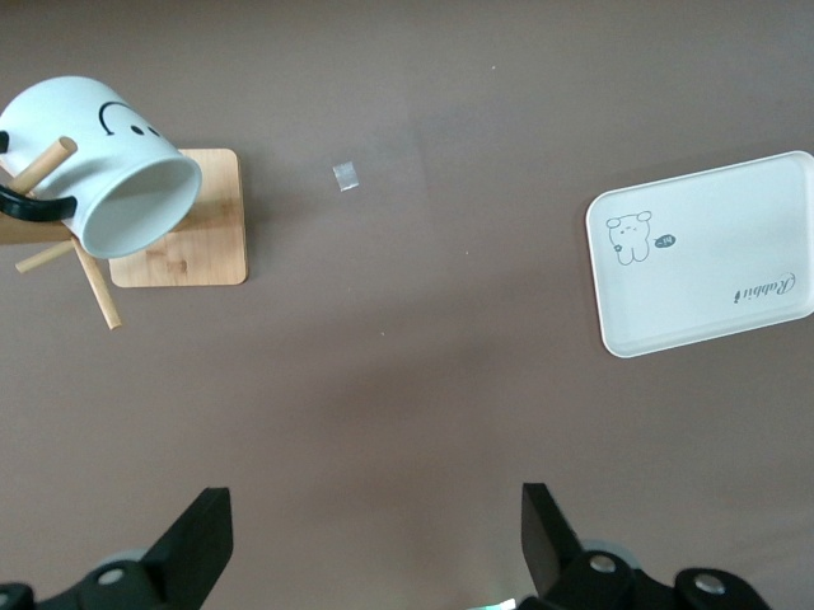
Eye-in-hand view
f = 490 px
Q1. The cup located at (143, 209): still ahead of the fingertips after they advance 0.1 m in the direction they face?
A1. yes

Q2. Left of the end effector or right of it, where's the cup?
A2. left

Q3. Vertically, in the gripper's view, how far is the cup from the jaws' center line in meters? Roughly is fine. Digits only. Positive means down.
A3. -0.12

